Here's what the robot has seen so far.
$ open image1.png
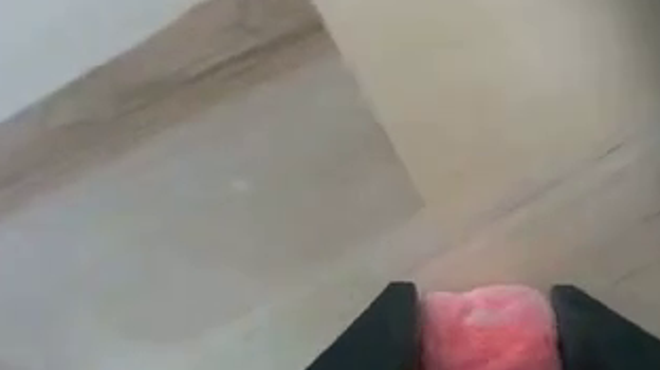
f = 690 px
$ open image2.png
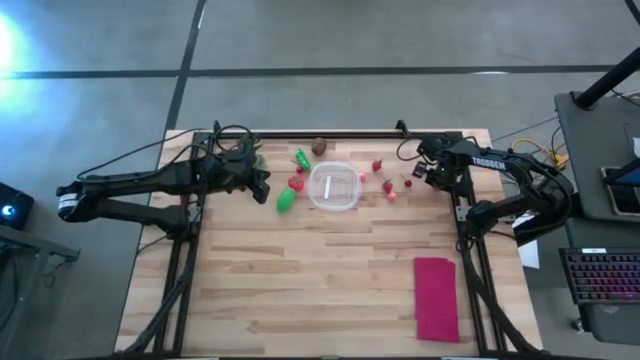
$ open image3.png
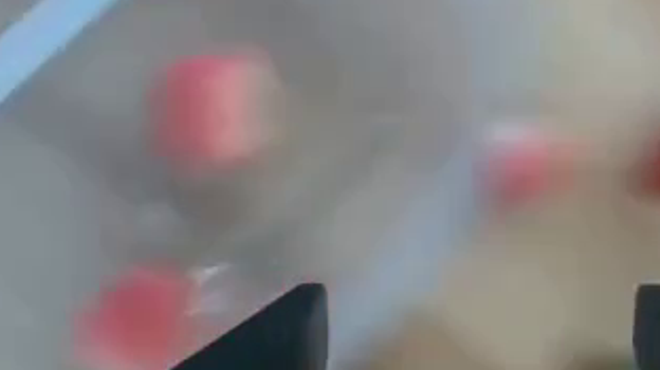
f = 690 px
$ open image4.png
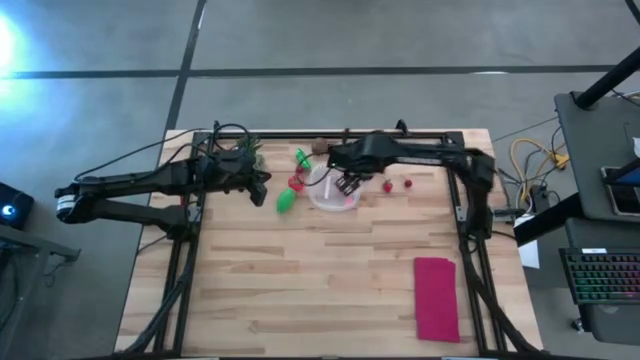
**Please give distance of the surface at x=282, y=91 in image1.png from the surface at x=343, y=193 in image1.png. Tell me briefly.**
About 1.8 cm apart.

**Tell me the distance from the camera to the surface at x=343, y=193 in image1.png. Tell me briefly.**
Close to 10.8 cm.

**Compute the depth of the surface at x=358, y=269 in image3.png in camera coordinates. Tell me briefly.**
Depth: 21.6 cm.

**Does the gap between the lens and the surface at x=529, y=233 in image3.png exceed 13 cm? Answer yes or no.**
Yes

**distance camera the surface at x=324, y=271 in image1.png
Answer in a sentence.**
The camera is 11.1 cm from the surface at x=324, y=271 in image1.png.

